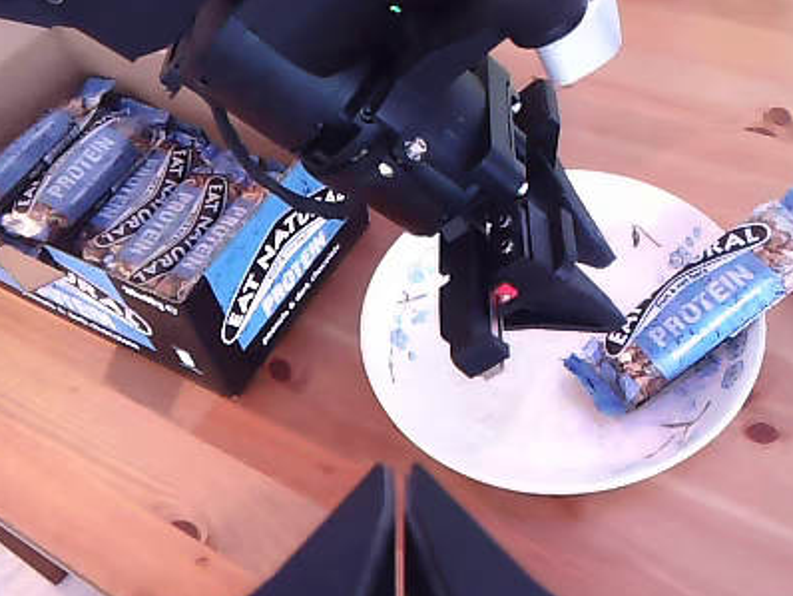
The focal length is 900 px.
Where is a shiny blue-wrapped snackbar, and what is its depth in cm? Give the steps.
Position in the image: (758, 264)
Endpoints: (686, 266), (737, 332)
Size in the image = sqrt((737 - 686)^2 + (332 - 266)^2) = 83 px
Actual size: about 3.9 cm
Depth = focal length * actual size / size in the image = 900 * 3.9 / 83 = 42.3 cm
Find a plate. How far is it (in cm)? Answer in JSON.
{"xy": [519, 429], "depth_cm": 44.0}
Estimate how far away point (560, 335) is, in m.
0.468
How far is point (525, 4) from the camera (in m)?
0.259
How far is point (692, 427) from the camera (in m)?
0.411
